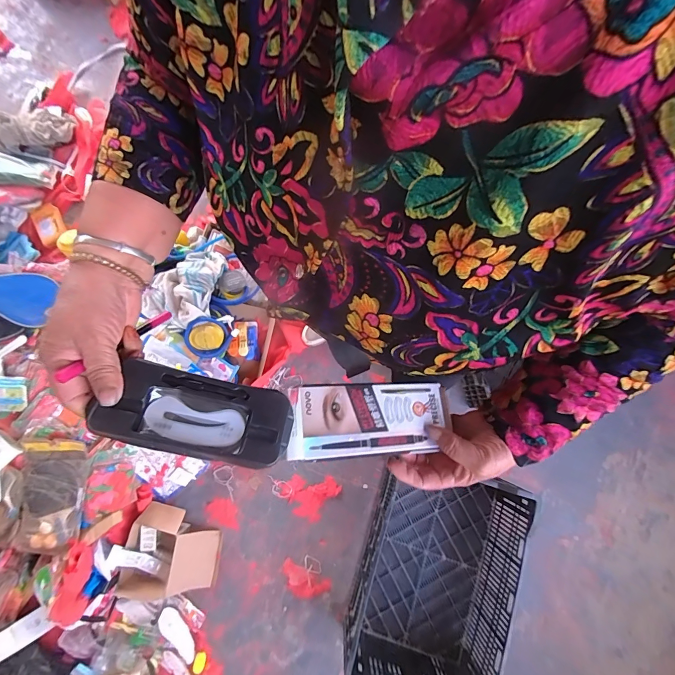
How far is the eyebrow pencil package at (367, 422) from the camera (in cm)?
36.0
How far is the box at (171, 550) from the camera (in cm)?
113.3
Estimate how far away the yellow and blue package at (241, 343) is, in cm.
122.0
